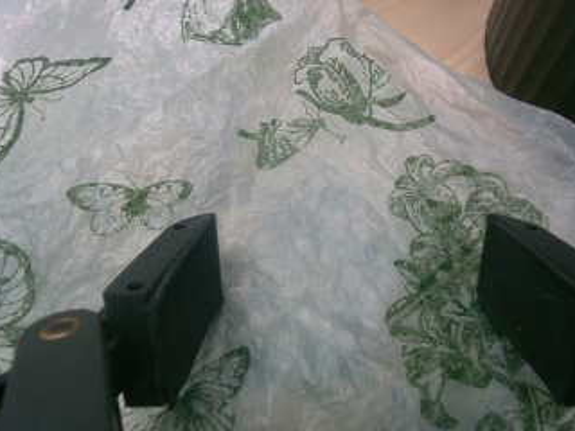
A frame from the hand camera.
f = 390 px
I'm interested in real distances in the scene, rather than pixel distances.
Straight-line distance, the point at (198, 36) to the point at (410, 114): 8.5 centimetres.
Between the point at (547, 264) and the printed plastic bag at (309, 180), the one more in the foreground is the point at (547, 264).
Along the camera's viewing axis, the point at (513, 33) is 12.9 centimetres out.
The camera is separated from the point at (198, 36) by 15.1 centimetres.
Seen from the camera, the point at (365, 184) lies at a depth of 12.4 centimetres.
